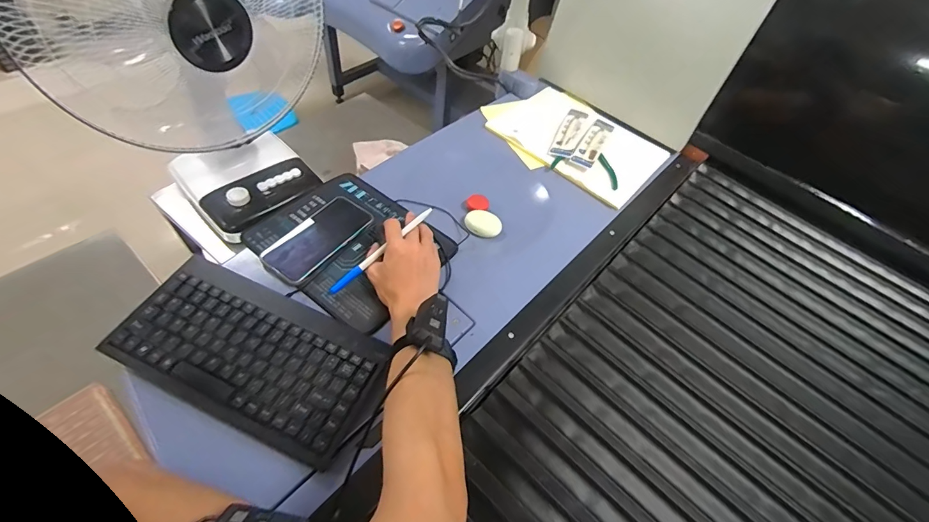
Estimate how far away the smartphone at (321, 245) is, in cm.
59.2
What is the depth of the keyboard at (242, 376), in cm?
46.3
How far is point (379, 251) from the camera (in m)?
0.54
